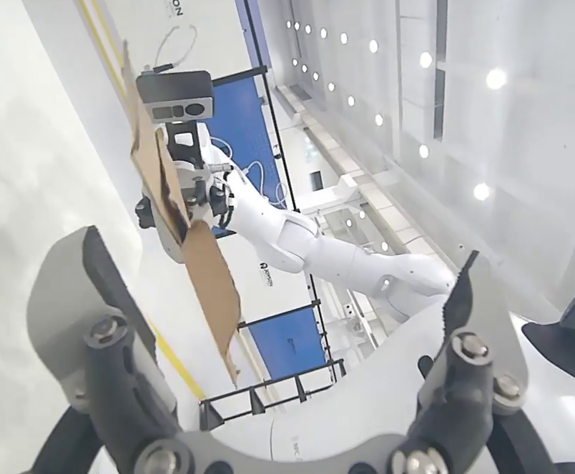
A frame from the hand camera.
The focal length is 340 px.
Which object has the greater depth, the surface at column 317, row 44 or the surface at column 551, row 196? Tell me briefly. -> The farther one is the surface at column 317, row 44.
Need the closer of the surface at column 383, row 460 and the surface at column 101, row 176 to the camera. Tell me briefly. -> the surface at column 383, row 460
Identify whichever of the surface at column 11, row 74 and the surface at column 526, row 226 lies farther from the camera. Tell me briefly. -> I'd go with the surface at column 526, row 226.
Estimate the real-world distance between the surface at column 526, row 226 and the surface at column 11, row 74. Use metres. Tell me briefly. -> Looks like 5.05 meters.
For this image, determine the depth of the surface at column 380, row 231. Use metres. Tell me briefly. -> Close to 6.24 meters.
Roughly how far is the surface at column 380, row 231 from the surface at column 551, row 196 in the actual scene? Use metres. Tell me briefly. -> 2.82 meters or so.
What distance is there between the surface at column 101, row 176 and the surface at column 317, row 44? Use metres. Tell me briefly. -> 7.22 meters or so.
